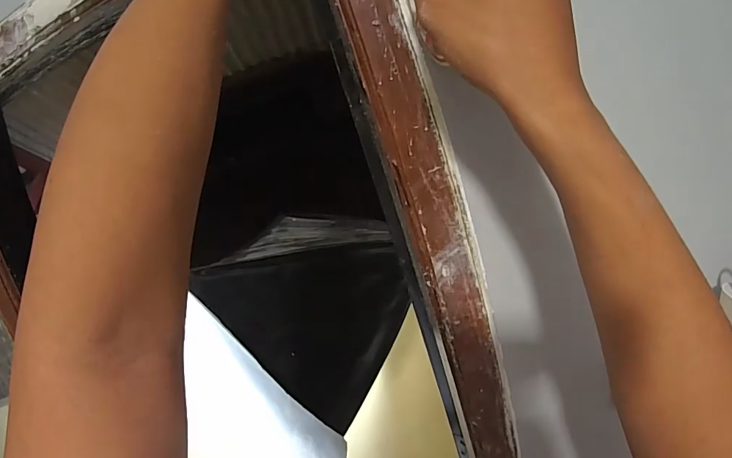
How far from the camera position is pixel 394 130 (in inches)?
13.36

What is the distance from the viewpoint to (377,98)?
13.10 inches

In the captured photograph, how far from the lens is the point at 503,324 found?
385 mm

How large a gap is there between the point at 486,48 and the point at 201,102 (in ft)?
0.448

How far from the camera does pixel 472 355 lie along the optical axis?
392 mm

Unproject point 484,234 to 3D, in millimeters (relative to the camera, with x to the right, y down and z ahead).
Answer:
(98, 4, 365)

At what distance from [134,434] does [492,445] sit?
387 millimetres

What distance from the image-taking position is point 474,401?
1.330ft

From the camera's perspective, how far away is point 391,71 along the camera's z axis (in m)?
0.327

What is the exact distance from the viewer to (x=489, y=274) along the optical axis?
0.373 m

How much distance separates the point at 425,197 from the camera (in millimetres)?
353

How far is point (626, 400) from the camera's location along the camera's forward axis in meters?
0.194

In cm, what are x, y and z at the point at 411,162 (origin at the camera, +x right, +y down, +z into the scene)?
(3.5, -5.2, 34.5)

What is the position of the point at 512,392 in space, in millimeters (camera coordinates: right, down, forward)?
(144, 159, 406)
